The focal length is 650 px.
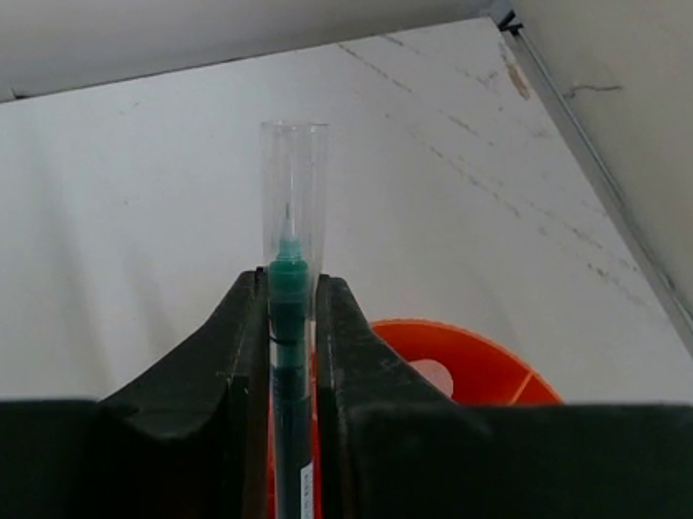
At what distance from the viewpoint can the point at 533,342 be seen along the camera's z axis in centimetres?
37.8

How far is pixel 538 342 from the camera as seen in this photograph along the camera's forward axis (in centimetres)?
37.8

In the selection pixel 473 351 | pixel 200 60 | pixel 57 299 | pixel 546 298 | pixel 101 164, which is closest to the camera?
pixel 473 351

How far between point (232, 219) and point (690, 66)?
28.8 cm

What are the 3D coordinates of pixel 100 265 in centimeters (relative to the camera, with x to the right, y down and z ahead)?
(-12.3, 0.3, 32.0)

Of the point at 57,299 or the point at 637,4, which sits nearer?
the point at 57,299

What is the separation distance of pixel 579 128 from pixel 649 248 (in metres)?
0.099

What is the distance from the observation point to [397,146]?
1.313 ft

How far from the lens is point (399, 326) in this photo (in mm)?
255

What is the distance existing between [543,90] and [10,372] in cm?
39.4

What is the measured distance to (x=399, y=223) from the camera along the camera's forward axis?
38.0cm

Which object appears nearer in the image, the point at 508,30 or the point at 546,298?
the point at 546,298

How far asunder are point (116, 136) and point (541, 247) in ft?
0.854

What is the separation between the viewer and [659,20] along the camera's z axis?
1.301ft

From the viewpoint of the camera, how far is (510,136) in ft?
1.413

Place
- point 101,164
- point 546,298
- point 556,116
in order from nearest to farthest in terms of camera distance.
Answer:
point 101,164 → point 546,298 → point 556,116

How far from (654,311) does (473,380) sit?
0.198 metres

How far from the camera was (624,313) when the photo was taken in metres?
0.403

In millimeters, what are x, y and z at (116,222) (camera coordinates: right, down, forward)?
(-119, -19, 330)

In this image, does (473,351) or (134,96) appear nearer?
(473,351)

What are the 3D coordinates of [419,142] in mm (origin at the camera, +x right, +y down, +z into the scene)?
(46, -74, 406)

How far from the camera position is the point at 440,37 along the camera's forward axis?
0.446m

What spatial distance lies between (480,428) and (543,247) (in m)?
0.389
